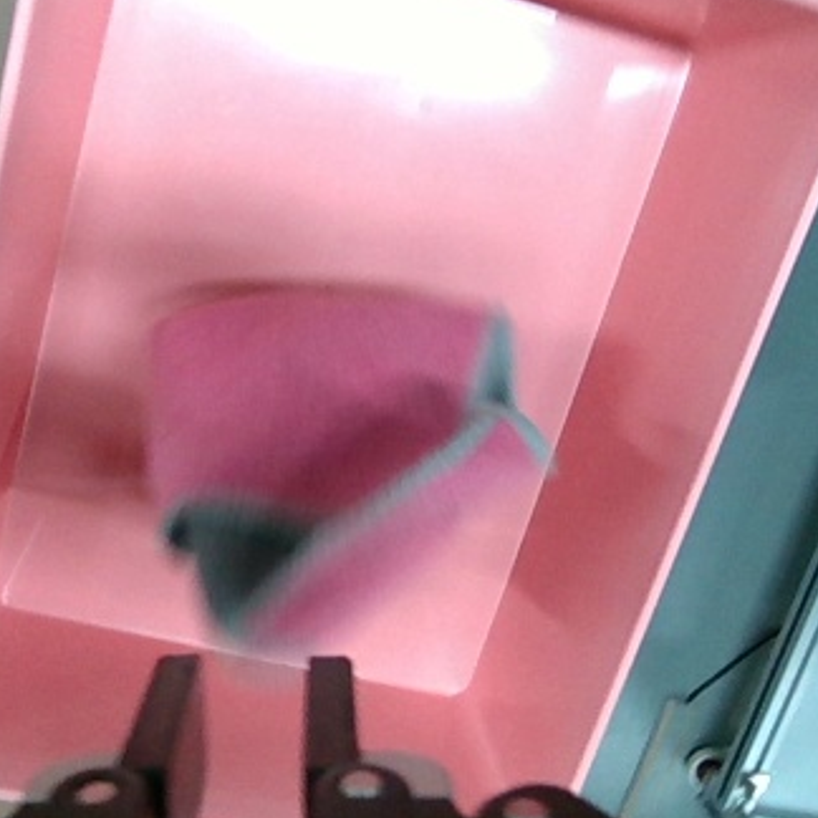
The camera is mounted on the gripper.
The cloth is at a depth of 34.3 centimeters.
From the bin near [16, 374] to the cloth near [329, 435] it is 11.9 centimeters.
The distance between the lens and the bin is 36.1 centimeters.
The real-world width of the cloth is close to 14.8 centimeters.
